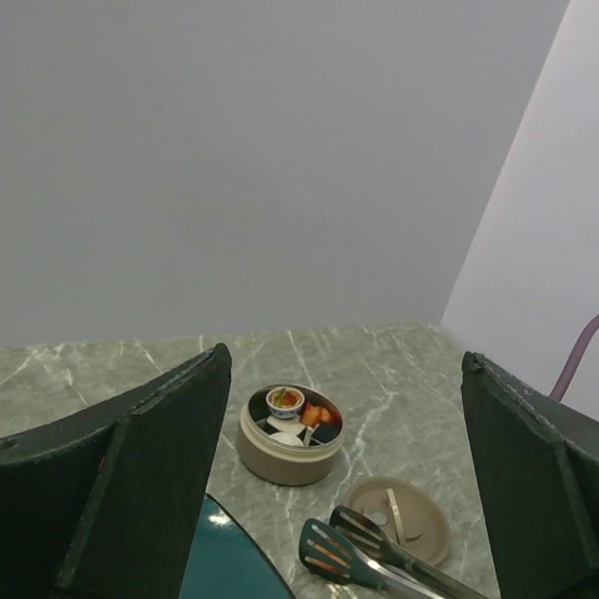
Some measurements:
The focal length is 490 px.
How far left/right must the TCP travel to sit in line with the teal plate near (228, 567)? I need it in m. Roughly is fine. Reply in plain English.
Roughly 0.10 m to the left for the teal plate.

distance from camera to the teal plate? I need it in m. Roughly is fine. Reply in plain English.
Looks like 0.39 m.

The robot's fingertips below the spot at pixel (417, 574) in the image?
No.

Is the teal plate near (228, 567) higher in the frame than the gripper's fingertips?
No.

